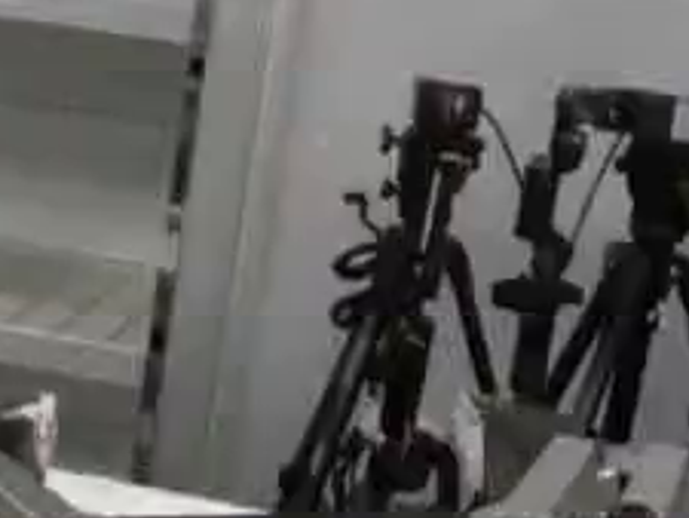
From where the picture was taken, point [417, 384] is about 1.06 meters away.
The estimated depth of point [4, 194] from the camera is 1.38 meters.
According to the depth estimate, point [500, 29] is 1.54 meters from the camera.
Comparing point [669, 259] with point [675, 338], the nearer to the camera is point [669, 259].
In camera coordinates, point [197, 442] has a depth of 1.45 meters.
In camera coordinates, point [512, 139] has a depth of 1.56 meters.
